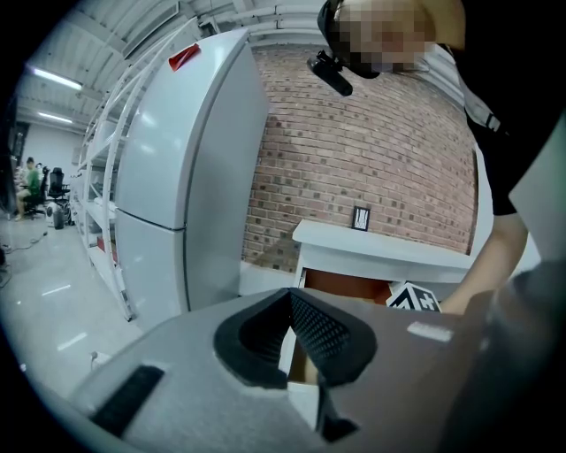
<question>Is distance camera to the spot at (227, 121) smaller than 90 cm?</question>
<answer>Yes</answer>
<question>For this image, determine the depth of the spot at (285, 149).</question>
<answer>83.3 cm</answer>
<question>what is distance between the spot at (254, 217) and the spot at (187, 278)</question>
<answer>58.1 cm</answer>
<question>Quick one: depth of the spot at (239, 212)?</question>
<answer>72.8 cm</answer>
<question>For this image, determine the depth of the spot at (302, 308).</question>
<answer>8.2 cm</answer>
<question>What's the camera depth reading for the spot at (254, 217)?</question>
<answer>90.4 cm</answer>
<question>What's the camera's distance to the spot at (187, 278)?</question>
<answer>39.1 cm</answer>
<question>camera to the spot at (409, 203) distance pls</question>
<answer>75.2 cm</answer>
